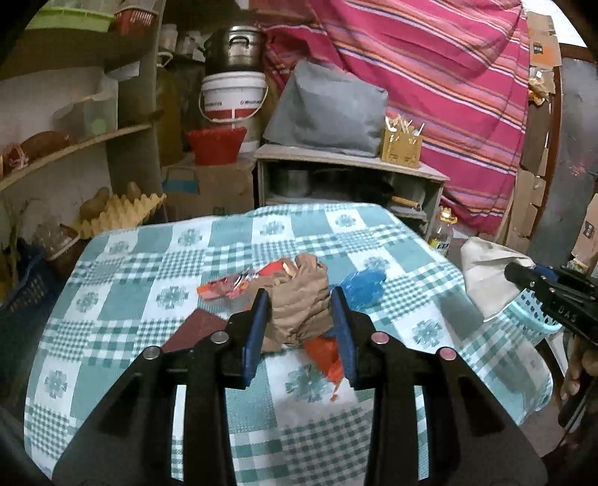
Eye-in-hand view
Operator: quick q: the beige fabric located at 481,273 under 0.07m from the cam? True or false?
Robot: false
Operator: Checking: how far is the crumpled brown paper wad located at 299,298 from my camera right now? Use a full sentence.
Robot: Measured from the camera, the crumpled brown paper wad located at 299,298 is 11.6cm away.
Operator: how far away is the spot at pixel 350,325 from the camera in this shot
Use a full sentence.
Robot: The range from the camera to the spot at pixel 350,325 is 8.5cm.
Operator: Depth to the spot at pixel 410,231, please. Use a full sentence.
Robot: The z-distance from the camera to the spot at pixel 410,231 is 46.0cm.
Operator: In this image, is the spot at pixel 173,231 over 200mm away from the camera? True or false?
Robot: true
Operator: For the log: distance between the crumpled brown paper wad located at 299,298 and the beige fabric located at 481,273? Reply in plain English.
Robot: Straight-line distance, the crumpled brown paper wad located at 299,298 to the beige fabric located at 481,273: 18.7cm.
